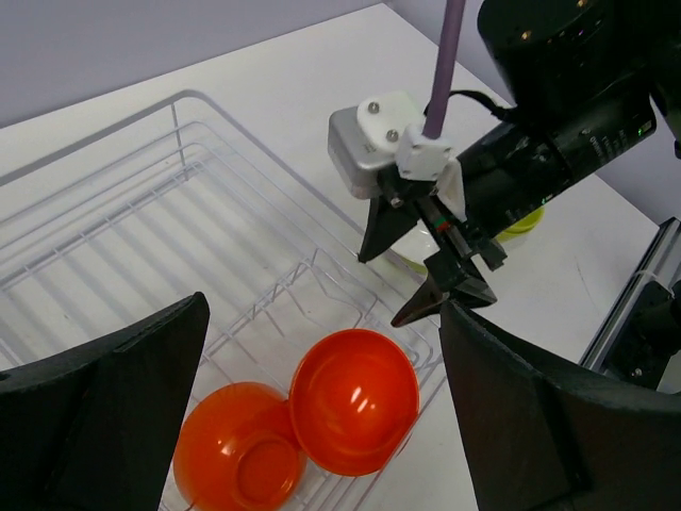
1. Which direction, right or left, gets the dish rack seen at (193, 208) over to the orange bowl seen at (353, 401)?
Right
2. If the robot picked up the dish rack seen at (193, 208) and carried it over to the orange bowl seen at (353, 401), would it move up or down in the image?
Down
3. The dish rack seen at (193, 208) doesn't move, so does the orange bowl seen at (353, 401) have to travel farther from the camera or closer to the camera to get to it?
Farther
